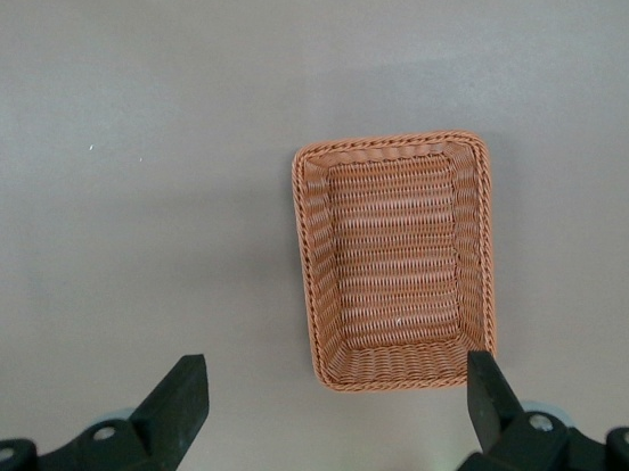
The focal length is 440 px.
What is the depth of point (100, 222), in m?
0.639
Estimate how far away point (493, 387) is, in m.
0.123
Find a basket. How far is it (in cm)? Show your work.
Location: (393, 225)
Edge pixels: (387, 137), (408, 388)
Size in the image = √((408 - 387)² + (388 - 137)²) = 252 px
Actual size ≈ 33.7 cm
Depth = focal length · actual size / size in the image = 440 · 33.7 / 252 = 58.8 cm
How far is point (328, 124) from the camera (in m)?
0.597
